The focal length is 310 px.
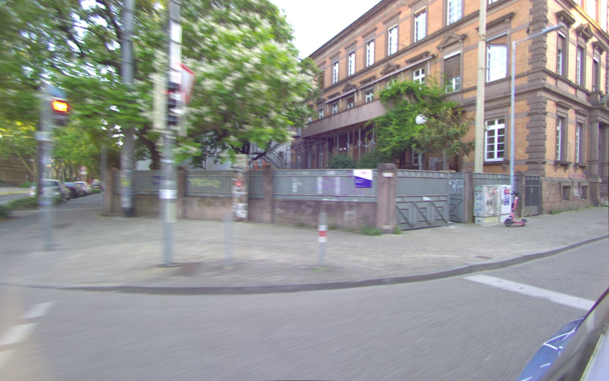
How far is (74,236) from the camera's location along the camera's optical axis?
8227 mm

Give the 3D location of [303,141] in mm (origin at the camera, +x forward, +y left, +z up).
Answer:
(37641, -381, 5214)

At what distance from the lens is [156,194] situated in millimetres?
12120

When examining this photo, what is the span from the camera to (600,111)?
748 inches

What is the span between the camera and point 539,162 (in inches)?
606

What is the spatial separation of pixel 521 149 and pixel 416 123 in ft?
17.5

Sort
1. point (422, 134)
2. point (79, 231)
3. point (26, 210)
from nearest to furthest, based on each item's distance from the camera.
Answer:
point (79, 231) < point (422, 134) < point (26, 210)

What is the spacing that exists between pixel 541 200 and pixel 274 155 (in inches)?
1161

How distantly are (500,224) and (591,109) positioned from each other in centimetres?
1392

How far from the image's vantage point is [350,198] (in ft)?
31.0

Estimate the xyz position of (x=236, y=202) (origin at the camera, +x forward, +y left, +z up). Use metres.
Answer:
(10.43, 2.11, -0.49)

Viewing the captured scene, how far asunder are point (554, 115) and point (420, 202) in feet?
38.2

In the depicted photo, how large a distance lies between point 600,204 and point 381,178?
1825 cm

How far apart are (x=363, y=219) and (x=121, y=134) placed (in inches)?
969

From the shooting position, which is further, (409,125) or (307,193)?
(409,125)

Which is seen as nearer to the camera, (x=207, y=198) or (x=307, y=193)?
(x=307, y=193)

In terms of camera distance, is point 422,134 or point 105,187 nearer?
point 105,187

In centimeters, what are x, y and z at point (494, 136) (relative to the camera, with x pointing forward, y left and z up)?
(2045, -1258, 315)

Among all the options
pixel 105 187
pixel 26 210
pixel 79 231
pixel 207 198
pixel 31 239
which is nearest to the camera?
pixel 31 239

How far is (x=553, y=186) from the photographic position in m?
15.5

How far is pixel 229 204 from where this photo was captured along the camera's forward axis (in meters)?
10.9

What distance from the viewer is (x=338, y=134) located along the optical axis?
27310 millimetres

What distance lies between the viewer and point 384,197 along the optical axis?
29.3 ft
